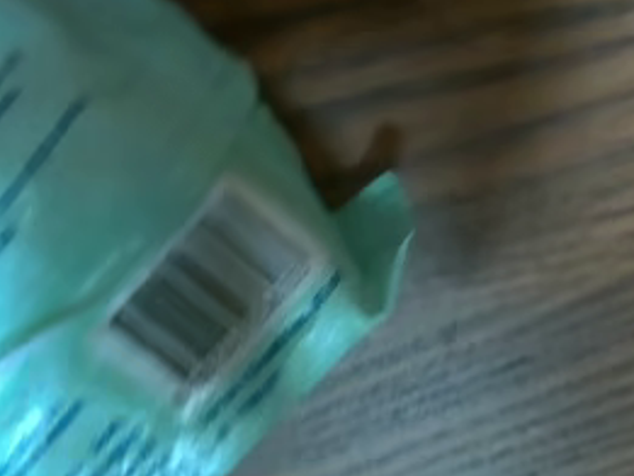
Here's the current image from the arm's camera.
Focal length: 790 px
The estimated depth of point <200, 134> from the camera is 3.7 inches.
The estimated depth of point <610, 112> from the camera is 4.2 inches.
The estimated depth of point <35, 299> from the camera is 3.7 inches.
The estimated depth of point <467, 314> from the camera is 4.8 inches.
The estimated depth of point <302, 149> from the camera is 4.3 inches.
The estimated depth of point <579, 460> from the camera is 5.2 inches.
